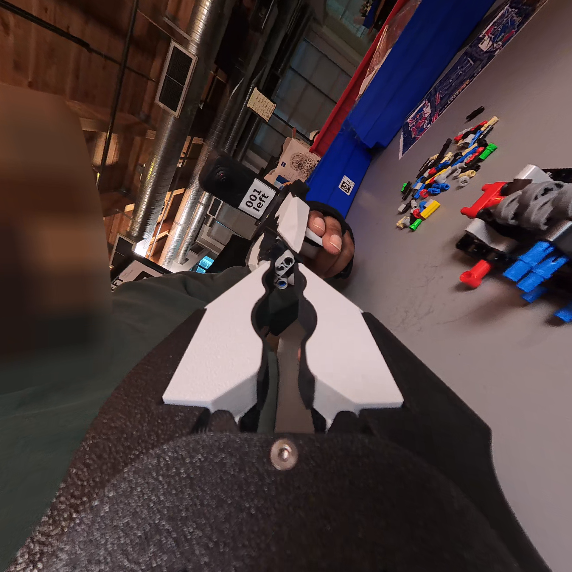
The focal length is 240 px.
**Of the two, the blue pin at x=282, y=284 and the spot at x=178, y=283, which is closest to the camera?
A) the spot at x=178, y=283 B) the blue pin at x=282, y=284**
B

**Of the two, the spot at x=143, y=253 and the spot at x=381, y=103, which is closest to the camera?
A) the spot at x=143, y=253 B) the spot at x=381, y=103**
B

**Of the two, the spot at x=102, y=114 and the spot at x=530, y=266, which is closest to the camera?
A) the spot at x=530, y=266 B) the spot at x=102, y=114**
A

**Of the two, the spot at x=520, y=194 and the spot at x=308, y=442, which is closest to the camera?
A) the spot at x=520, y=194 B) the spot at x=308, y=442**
B

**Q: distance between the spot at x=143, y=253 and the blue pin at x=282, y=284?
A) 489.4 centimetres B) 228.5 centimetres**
A

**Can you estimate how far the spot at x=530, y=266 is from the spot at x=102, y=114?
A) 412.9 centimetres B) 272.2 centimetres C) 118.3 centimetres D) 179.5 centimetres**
A

